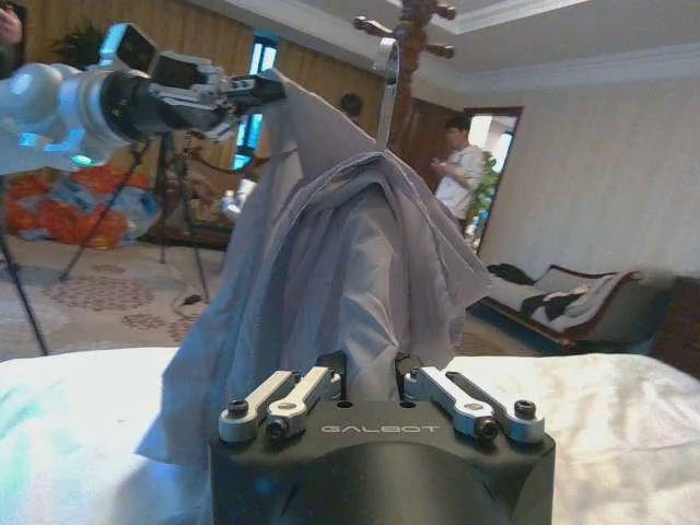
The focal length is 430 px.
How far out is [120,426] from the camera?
553mm

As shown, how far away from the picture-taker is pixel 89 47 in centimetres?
385.9

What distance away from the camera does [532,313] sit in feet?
10.664

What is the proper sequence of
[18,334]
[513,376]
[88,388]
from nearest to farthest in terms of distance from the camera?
1. [88,388]
2. [513,376]
3. [18,334]

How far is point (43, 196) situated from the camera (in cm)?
327.2

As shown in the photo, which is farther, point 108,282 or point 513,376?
point 108,282

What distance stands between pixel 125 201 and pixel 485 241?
3594mm

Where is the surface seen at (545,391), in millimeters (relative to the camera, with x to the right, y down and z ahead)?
(481, 301, 1023)

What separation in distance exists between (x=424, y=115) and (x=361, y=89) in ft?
3.400

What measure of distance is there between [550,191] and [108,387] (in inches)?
168.29

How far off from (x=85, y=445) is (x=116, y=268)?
274.5 cm

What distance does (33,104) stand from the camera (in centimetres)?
41.5

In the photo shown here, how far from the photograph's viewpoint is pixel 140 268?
3054mm

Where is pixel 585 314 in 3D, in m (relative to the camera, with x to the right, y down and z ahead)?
(1.654, 0.335, 2.922)

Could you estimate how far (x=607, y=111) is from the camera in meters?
3.689

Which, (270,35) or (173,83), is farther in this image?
(270,35)

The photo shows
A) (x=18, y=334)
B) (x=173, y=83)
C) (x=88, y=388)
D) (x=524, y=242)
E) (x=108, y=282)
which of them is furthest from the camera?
(x=524, y=242)

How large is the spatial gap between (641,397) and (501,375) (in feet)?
1.448

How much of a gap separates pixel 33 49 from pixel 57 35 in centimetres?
25.1

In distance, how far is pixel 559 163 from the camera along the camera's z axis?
13.295ft

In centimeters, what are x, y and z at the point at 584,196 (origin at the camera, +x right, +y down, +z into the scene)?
(213.7, -61.9, 379.1)

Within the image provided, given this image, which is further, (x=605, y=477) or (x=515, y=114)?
(x=515, y=114)

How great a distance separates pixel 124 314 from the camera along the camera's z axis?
7.568 feet
